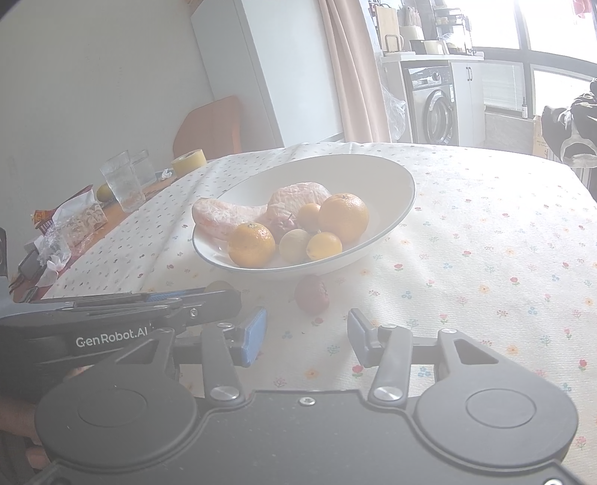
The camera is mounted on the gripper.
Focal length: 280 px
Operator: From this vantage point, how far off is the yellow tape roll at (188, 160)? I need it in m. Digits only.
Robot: 0.561
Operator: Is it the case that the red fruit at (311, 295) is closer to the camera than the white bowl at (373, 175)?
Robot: yes
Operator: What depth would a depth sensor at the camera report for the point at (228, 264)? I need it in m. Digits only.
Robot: 0.211
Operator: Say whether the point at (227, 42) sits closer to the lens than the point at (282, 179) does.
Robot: no
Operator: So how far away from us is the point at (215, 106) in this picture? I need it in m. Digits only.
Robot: 1.133
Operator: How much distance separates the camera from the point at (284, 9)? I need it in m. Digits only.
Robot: 0.803
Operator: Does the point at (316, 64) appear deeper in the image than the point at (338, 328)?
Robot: yes
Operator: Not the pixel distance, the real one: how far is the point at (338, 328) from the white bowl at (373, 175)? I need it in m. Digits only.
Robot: 0.174
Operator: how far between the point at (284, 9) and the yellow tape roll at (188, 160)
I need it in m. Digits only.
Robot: 0.809
